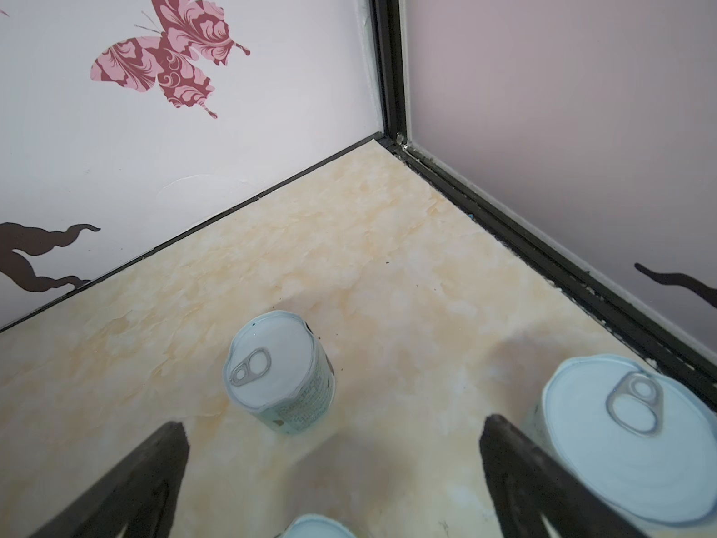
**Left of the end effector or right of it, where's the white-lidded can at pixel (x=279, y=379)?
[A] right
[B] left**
[B]

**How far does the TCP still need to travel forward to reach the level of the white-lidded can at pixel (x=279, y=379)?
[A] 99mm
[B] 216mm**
[A]

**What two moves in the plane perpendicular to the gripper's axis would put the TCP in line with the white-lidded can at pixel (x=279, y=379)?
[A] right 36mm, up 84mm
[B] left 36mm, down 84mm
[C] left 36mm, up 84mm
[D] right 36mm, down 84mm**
[B]

